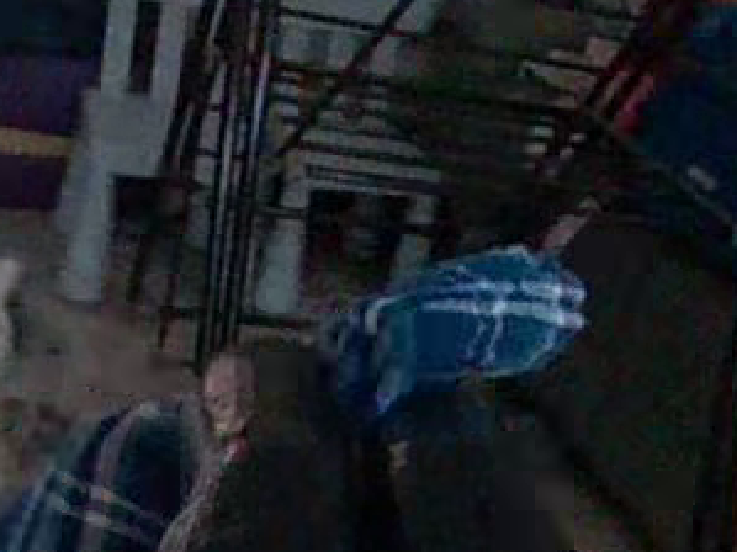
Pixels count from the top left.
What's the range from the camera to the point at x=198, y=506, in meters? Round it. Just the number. 0.07
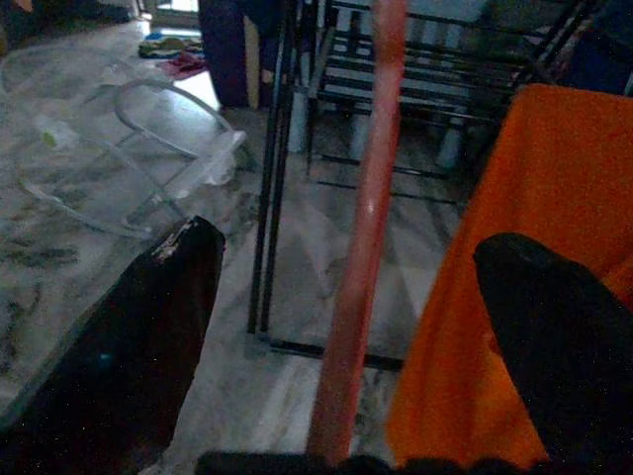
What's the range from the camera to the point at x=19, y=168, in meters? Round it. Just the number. 1.14
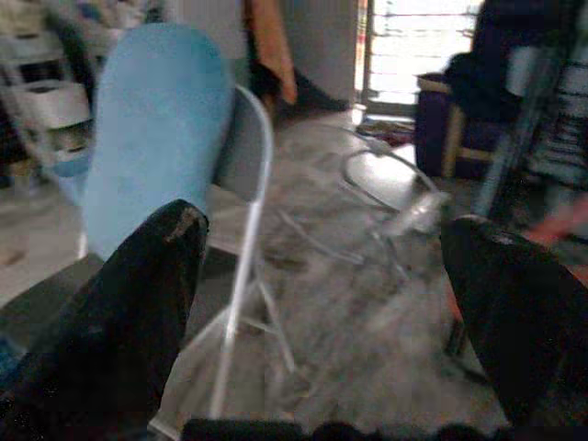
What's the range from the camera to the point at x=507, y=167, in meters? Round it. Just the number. 0.78
